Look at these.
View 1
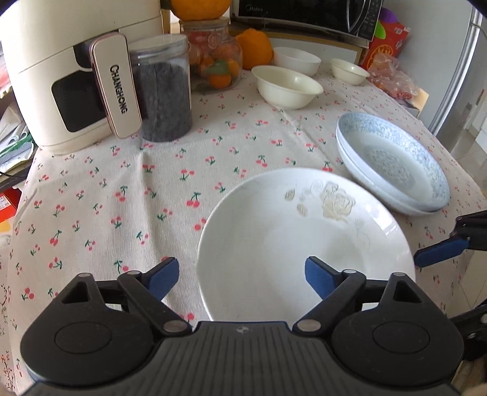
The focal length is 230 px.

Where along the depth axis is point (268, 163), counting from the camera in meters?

That's 0.252 m.

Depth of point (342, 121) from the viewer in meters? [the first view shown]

0.261 m.

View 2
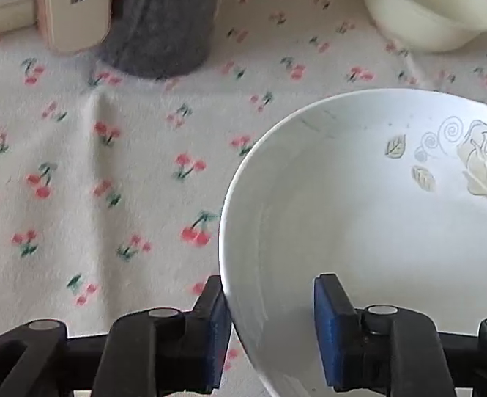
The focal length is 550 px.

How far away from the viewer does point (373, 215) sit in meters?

Point (373, 215) sits about 0.197 m away.

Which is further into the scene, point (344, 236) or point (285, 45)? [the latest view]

Point (285, 45), it's more distant.

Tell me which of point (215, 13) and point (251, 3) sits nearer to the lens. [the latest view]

Point (215, 13) is nearer the lens.

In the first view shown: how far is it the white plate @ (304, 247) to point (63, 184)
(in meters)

Approximately 0.282 m.

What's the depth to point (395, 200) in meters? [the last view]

Point (395, 200) sits about 0.202 m away.

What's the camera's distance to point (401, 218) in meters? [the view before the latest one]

0.219 m or so.

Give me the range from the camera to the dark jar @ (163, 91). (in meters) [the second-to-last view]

Roughly 0.216 m.

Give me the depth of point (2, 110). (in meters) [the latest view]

It's about 0.269 m away.

